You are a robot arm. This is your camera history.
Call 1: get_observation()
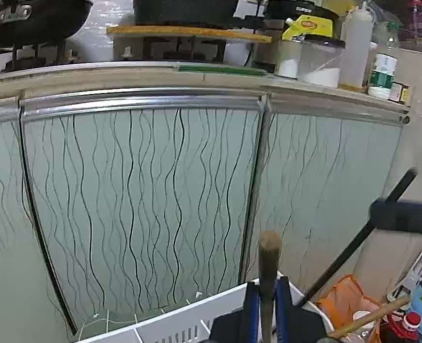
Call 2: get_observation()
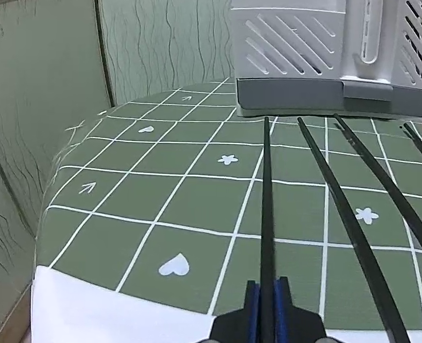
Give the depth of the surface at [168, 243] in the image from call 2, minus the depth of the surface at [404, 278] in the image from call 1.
-524 mm.
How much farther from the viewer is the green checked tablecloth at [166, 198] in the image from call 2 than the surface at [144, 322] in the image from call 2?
77 mm.
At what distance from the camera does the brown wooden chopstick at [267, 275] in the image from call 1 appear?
100 mm.
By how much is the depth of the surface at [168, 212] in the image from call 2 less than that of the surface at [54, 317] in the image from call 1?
411 mm.
